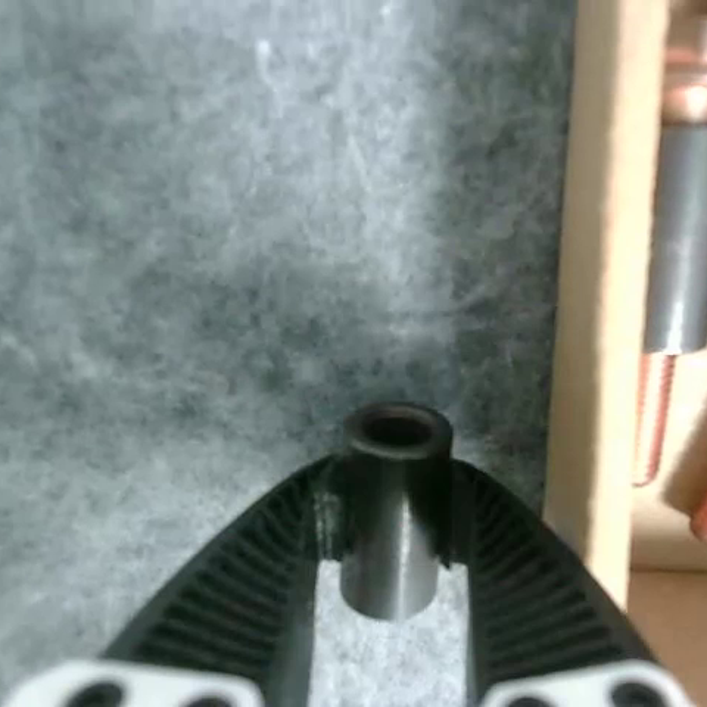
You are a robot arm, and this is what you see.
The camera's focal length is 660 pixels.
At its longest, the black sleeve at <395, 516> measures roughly 4 cm.
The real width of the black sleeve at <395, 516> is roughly 2 cm.
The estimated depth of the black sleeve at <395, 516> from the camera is 11 cm.
